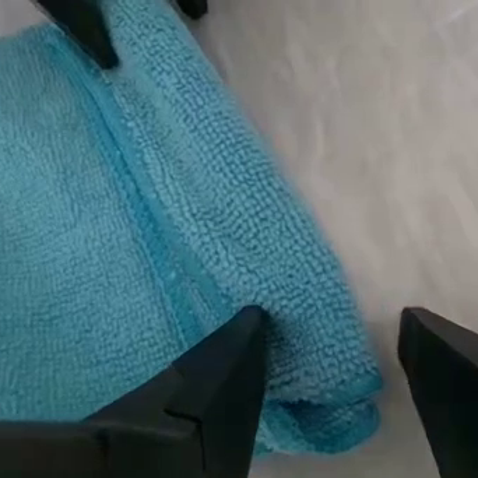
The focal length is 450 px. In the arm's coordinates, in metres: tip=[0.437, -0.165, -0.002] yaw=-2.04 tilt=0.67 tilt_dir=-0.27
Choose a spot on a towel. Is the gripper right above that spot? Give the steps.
Towel: at (76, 215)
Spot straight below the gripper: (337, 334)
Gap right in the image ≈ -0.073 m
Gap up in the image ≈ 0.036 m
Image right, in the arm's axes = (cos(yaw), sin(yaw)) = (cos(-2.04), sin(-2.04)) = (-0.452, -0.892)
Image up, in the arm's axes = (-sin(yaw), cos(yaw)) = (0.892, -0.452)
Move = gap right × image right + gap up × image up = -0.073 × (-0.452, -0.892) + 0.036 × (0.892, -0.452) = (0.065, 0.049) m
Target = tip + move = (0.437, -0.165) + (0.065, 0.049) = (0.502, -0.116) m
Distance to move = √(0.065² + 0.049²) = 0.081 m
Lined up (within 0.02 m)? 0.081 ≥ 0.02, so no
